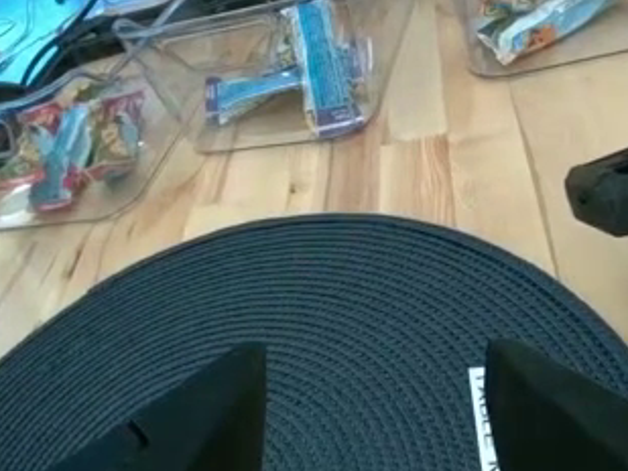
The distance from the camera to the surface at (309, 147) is 18.3in.
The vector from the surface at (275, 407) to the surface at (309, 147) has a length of 8.6in.
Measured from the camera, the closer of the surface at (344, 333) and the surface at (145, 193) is the surface at (344, 333).
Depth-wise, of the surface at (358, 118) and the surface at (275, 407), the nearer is the surface at (275, 407).
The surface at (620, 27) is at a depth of 17.7in.
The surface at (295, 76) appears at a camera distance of 19.3in.
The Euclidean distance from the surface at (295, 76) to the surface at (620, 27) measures 9.0in.
